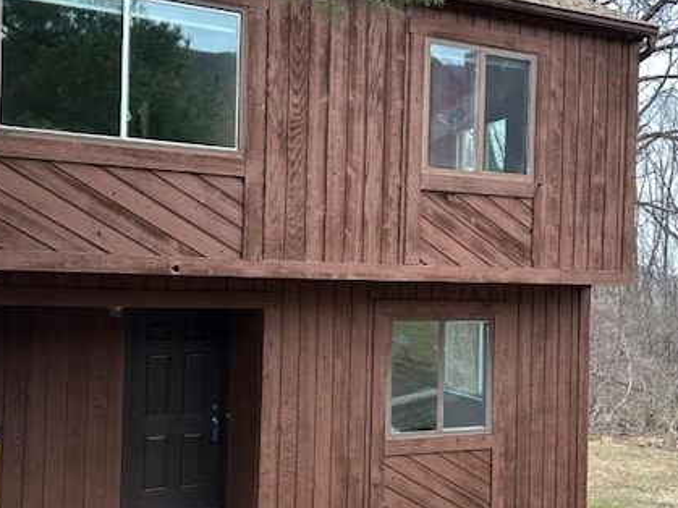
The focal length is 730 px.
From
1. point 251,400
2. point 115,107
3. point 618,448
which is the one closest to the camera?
point 115,107

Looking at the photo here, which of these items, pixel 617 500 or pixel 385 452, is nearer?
pixel 385 452

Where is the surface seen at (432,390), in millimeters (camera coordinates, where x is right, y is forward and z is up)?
(857, 6626, -1249)

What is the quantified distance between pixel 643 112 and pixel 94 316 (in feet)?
50.8

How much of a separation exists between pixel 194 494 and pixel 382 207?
125 inches

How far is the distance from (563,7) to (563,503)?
15.3 feet

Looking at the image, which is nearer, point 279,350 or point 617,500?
point 279,350

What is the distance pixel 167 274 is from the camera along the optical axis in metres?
5.21

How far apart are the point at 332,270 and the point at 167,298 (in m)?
1.29

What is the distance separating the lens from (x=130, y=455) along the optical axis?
6.50 meters

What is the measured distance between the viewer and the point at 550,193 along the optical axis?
6.58 meters

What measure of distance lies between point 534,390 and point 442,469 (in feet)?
3.98

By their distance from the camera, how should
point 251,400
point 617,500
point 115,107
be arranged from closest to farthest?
point 115,107, point 251,400, point 617,500

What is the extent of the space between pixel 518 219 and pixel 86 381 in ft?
13.2

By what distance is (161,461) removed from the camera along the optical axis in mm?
6625

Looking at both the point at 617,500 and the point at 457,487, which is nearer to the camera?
the point at 457,487

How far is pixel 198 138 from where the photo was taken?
5424 mm

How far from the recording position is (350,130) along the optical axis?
588cm

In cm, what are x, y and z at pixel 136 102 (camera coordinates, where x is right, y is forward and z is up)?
(-141, 523, 106)

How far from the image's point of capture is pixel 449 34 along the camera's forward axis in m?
6.22

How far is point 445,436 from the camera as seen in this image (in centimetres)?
658

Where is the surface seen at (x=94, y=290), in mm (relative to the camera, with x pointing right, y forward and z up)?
(-1807, 5498, -273)

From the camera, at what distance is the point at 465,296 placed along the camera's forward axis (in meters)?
6.69
